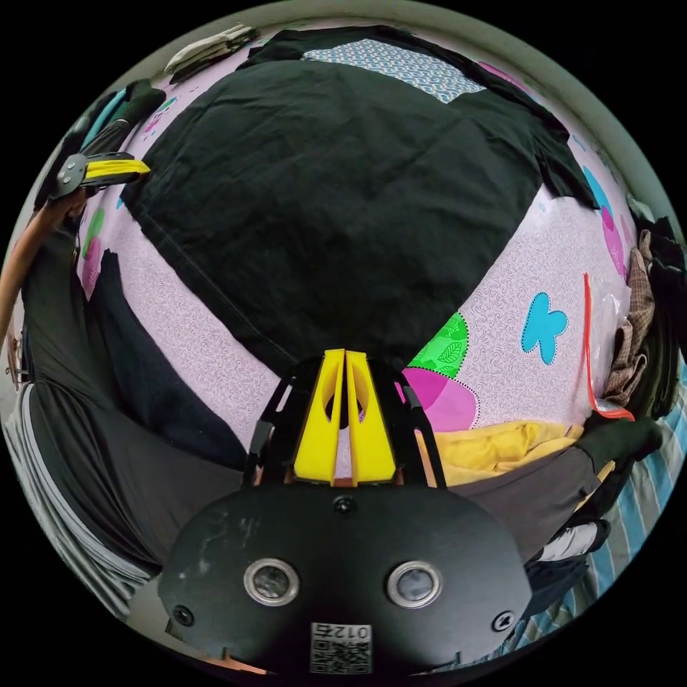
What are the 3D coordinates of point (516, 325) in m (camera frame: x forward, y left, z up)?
(0.175, -0.195, 0.028)

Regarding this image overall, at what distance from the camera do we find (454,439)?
196 millimetres

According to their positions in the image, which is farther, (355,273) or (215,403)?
(215,403)

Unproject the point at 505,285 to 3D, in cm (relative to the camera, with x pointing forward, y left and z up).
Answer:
(16.7, -17.6, 6.9)

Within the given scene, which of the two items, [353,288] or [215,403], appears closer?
[353,288]

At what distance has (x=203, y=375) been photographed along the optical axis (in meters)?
0.222

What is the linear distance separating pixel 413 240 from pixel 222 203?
0.632 ft

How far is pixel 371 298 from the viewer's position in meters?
0.177

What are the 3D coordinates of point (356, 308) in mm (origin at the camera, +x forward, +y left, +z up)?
(182, -14, 38)

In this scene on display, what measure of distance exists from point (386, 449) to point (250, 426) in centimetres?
22.3

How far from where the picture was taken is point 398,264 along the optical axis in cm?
16.7

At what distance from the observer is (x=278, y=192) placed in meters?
0.150

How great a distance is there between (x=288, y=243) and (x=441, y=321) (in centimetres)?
16.3

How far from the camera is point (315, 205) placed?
154 millimetres

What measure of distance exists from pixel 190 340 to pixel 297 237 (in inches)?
7.20

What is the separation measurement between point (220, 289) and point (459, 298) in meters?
0.246

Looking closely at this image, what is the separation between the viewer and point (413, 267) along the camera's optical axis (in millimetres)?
167

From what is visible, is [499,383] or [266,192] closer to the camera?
[266,192]

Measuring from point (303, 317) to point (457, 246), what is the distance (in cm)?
16.4

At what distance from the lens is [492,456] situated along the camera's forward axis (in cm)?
17.3

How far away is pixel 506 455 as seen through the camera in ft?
0.567
